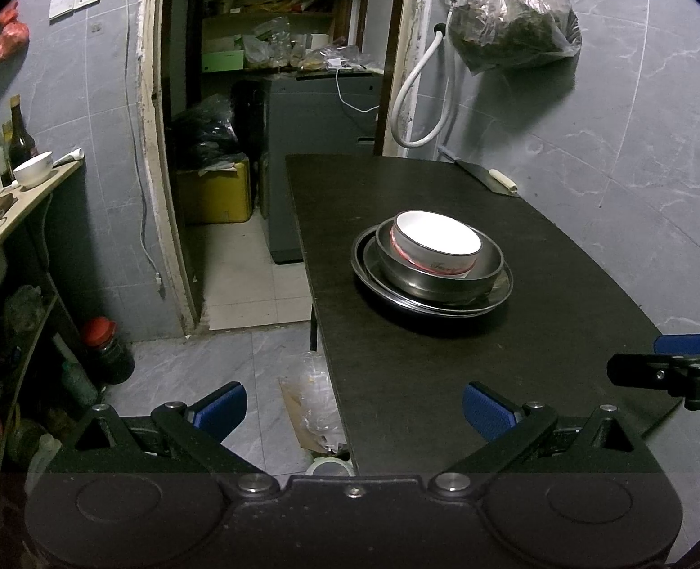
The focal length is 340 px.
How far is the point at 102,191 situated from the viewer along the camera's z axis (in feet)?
2.491

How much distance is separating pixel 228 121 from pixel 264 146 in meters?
0.508

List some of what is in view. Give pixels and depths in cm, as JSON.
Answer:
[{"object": "white bowl", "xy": [436, 244], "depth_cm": 28.0}, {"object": "red-capped jar", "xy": [103, 349], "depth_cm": 88.1}, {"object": "steel bowl", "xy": [441, 282], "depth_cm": 26.9}, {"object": "dark table", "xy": [441, 399], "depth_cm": 24.0}]

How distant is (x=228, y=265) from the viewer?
1531mm

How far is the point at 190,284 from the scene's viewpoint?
113.7 cm

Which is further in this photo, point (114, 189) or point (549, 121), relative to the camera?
point (114, 189)

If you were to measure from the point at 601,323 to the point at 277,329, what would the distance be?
112.1cm

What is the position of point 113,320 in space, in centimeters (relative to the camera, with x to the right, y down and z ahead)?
(-89.0, 12.3, 102.5)

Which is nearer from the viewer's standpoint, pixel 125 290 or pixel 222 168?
pixel 125 290

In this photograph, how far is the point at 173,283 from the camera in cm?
104.1

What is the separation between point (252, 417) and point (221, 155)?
1308 millimetres

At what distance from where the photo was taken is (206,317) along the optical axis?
125.7 cm

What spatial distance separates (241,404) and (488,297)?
0.821 feet

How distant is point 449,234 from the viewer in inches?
11.89

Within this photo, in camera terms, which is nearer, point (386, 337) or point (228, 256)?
point (386, 337)

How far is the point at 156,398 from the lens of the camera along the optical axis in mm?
952

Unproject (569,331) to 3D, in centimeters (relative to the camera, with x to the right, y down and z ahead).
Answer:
(24.7, 5.0, 31.7)

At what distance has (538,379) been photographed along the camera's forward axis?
0.261 metres
